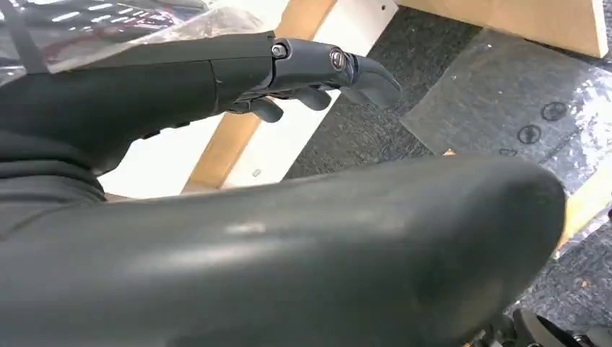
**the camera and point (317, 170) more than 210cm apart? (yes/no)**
No.

